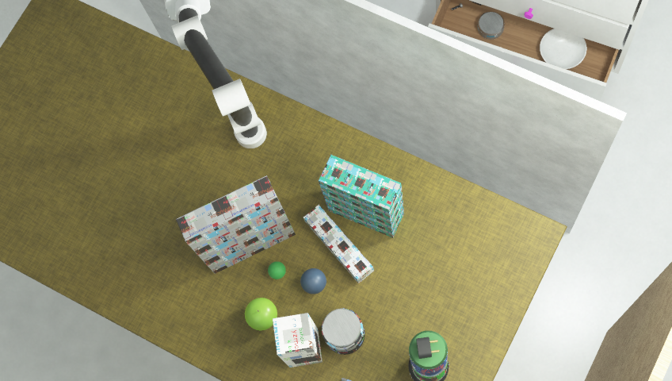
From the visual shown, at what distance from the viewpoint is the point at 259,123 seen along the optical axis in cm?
230.2

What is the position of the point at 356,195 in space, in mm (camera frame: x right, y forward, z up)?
(41, 2108, -11)

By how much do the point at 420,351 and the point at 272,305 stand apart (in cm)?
41.8

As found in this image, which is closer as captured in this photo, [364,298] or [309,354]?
[309,354]

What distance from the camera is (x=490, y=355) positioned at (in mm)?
2208

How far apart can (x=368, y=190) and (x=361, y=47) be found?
58.7cm

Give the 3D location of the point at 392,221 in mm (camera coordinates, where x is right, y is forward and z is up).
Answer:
(121, 2205, -67)

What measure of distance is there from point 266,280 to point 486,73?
683 millimetres

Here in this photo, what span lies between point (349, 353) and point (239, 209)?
0.42 m

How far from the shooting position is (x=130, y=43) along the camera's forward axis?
98.90 inches

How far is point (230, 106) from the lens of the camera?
79.09 inches

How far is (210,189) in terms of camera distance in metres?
2.38

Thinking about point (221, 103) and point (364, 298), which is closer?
point (221, 103)

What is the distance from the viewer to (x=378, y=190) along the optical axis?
2107 millimetres

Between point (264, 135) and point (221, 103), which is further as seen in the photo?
point (264, 135)

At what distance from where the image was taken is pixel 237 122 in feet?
7.38

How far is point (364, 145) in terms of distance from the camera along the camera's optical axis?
7.799 feet
